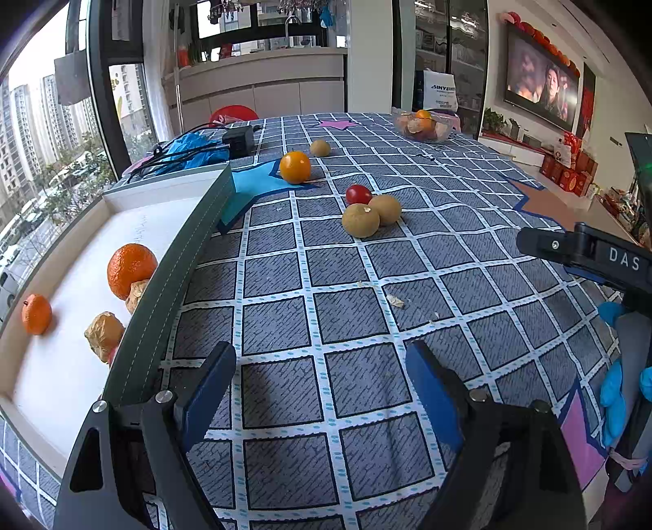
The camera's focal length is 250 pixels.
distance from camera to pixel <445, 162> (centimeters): 31.0
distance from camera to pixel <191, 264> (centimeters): 16.1
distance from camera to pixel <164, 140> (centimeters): 121.9
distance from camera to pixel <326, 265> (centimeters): 16.4
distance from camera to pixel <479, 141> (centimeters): 176.8
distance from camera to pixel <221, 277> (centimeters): 16.0
